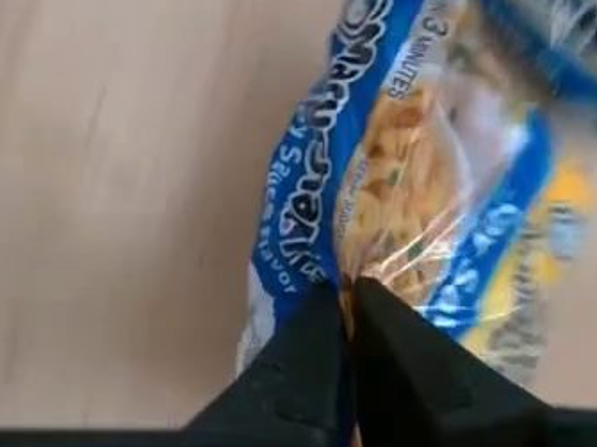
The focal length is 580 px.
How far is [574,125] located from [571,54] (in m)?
0.040

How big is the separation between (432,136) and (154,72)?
2.87 inches

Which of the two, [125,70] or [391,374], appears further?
[125,70]

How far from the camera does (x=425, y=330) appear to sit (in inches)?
3.26

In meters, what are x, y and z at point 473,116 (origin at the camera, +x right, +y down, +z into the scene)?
(0.037, -0.023, 0.126)

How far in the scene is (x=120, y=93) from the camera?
143 mm

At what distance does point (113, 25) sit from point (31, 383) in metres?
0.089

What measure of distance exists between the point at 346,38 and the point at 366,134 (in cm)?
2.2

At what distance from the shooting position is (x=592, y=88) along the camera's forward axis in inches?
7.52

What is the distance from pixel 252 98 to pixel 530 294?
0.092 metres

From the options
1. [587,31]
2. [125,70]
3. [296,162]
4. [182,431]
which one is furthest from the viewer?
[587,31]

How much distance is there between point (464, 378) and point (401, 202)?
0.050 metres

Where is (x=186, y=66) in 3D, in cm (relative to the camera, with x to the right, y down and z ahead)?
(-2.9, -4.1, 15.0)

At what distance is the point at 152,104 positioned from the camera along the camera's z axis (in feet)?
0.479

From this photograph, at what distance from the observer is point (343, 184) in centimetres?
10.9

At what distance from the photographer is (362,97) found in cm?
11.3

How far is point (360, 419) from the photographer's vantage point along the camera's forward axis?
93 millimetres

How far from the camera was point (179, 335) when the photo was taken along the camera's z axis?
14.9 centimetres

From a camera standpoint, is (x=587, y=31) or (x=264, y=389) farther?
(x=587, y=31)

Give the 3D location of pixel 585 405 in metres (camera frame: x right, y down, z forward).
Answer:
(0.105, 0.067, 0.215)

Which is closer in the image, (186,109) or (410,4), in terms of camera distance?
(410,4)

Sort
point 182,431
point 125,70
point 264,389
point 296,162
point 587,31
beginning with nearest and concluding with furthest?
point 182,431 < point 264,389 < point 296,162 < point 125,70 < point 587,31

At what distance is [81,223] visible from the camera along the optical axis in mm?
139
